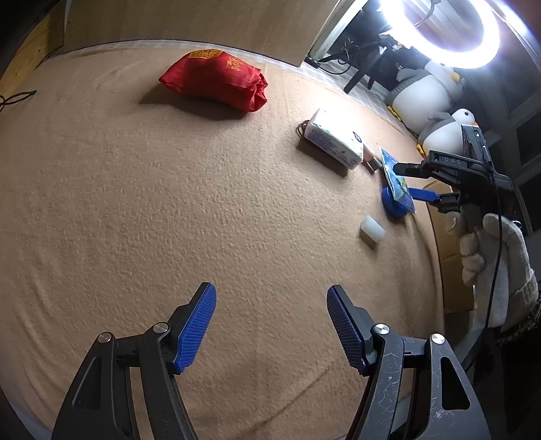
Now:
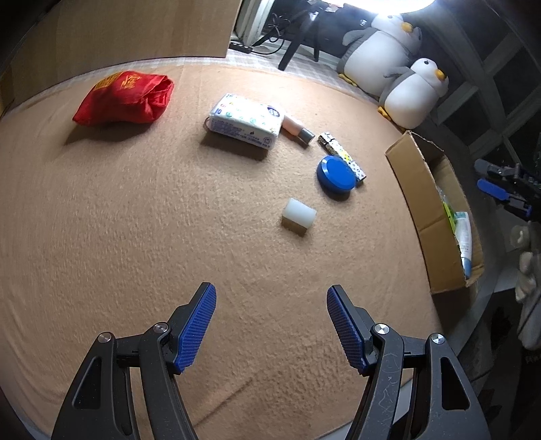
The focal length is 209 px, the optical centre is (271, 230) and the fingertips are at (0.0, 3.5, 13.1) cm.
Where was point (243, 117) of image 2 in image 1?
[338, 136]
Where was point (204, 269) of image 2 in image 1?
[304, 265]
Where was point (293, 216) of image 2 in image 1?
[368, 231]
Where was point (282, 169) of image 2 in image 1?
[358, 188]
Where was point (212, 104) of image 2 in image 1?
[300, 112]
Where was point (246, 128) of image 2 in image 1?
[340, 146]
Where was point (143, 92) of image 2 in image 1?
[251, 80]
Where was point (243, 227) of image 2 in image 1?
[334, 233]
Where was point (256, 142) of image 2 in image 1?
[343, 160]
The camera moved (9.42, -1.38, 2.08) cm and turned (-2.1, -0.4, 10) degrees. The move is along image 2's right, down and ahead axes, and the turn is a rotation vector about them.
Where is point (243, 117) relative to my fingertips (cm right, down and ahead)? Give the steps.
Match in image 1: (338, 136)
Lens distortion: too large to triangulate
Depth by eye: about 20.5 cm
Right of the camera: about -3.0 cm
Down from the camera: about -12.4 cm
Offset = (right, down, depth) - fingertips = (-3.0, -12.4, 20.5) - (0.0, 3.5, 13.1) = (-3.0, -15.9, 7.4) cm
Between the fingers? no
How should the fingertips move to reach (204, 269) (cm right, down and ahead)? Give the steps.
Match in image 1: (304, 265)
Lens distortion: small
Without the rotation = (304, 265) rotated by (2.1, 0.4, -10) degrees = (310, 251)
Disparity in x = 310 - 204 = 106 px
Pixels from centre = 310 - 271 = 39 px
Depth = (focal length * move right - pixels from centre * move ahead) / disparity = (209 * 9.42 - 39 * 2.08) / 106 = (1968.78 - 81.12) / 106 = 1887.66 / 106 = 17.8 cm
Right of the camera: about -6.0 cm
Down from the camera: about 3.5 cm
Offset = (right, down, depth) - fingertips = (-6.0, 3.5, 17.8) - (0.0, 3.5, 13.1) = (-6.0, 0.0, 4.7) cm
Between the fingers? no
